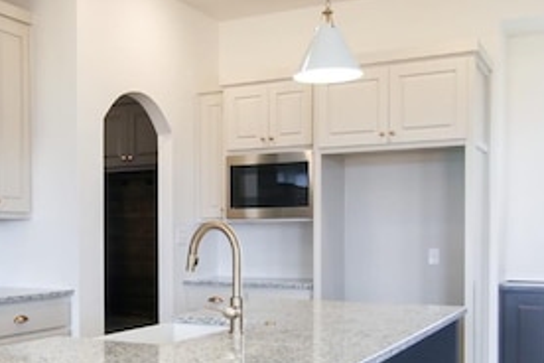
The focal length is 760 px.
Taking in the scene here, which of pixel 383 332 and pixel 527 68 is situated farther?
pixel 527 68

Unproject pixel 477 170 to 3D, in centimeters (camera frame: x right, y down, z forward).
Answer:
(121, -5, 490)

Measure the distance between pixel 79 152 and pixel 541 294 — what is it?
3037 millimetres

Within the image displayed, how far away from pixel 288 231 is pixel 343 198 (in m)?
0.47

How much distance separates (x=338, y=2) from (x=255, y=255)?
1.90 m

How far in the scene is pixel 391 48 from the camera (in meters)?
5.33

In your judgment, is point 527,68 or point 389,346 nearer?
point 389,346

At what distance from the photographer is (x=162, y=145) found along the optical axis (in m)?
5.37

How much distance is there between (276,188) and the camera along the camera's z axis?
17.3 feet

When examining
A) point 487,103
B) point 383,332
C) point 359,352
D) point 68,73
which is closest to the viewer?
point 359,352

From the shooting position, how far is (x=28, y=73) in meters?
4.33

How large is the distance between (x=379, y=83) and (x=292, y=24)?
1.12 metres

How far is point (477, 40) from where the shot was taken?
5.08m

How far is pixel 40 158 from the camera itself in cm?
435

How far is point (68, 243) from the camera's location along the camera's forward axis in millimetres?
4236

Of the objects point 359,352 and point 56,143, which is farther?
point 56,143

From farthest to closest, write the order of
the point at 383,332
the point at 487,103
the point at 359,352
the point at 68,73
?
the point at 487,103 > the point at 68,73 > the point at 383,332 > the point at 359,352

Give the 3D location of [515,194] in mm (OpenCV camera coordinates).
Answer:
(1647, 109, 5655)

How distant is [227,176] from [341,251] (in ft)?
3.22

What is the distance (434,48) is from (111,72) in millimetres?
1923

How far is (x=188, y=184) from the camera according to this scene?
5546mm

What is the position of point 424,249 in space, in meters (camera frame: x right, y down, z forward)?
(1.03, 0.48, 5.48)

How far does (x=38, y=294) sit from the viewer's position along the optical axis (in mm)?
3939
